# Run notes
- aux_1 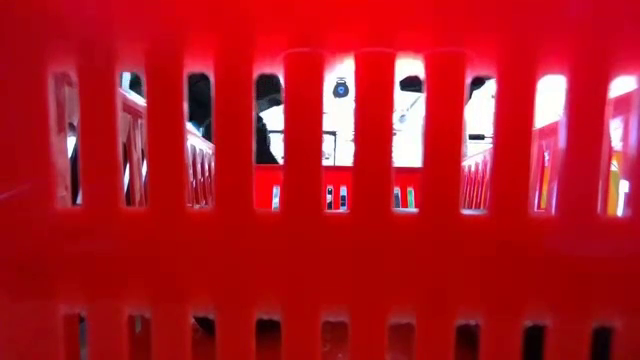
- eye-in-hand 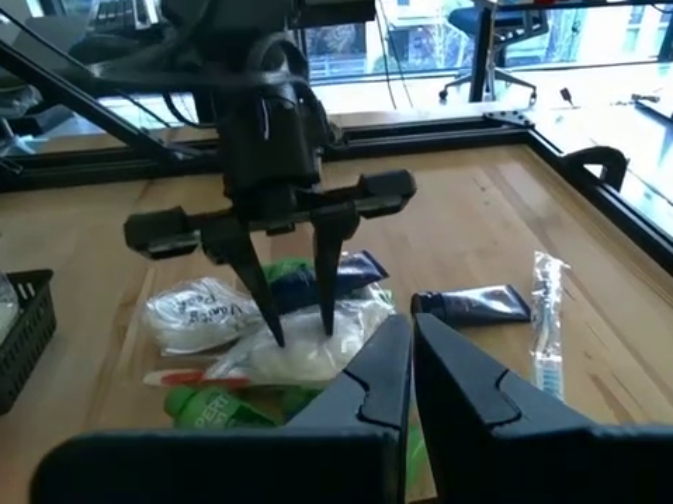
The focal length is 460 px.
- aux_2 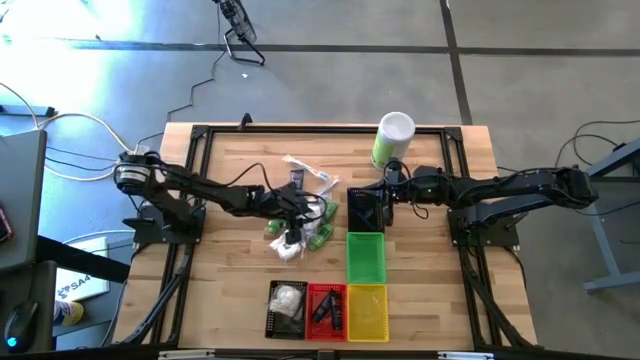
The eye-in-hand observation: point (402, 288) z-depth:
415 millimeters.
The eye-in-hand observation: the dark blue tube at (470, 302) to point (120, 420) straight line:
274 millimeters.
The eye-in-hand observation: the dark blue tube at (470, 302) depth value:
369 millimeters.
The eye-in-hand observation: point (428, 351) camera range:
85 millimeters.
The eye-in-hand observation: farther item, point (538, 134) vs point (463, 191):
Point (538, 134).
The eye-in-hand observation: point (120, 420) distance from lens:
325 millimeters.
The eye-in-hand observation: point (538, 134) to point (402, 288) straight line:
379 millimeters.
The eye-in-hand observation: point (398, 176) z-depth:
294 millimeters.
